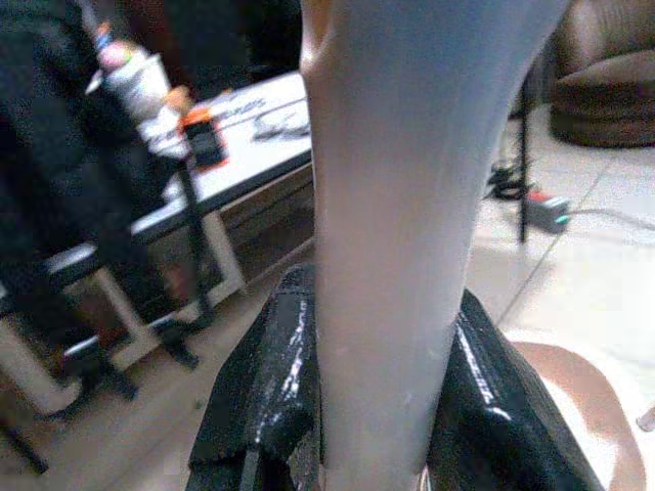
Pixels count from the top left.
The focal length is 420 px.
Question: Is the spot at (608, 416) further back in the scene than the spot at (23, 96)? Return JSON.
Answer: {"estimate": true}

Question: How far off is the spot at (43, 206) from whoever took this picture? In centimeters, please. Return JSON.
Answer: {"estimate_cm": 38.3}

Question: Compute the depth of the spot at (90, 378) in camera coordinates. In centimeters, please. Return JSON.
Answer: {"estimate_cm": 43.3}

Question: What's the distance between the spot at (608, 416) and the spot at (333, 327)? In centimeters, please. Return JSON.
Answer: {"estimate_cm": 55.1}

